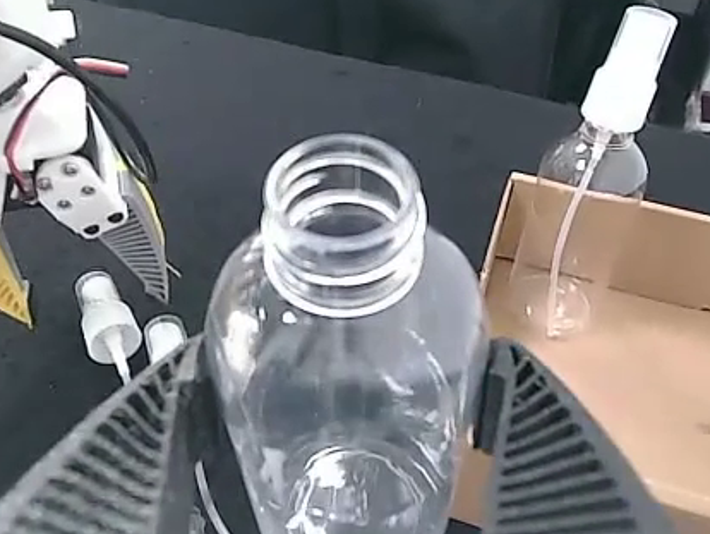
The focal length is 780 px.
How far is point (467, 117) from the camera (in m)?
0.447
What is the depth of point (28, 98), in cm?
25.7
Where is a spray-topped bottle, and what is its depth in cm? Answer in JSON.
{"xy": [573, 232], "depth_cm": 32.4}
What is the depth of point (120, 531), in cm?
9.0
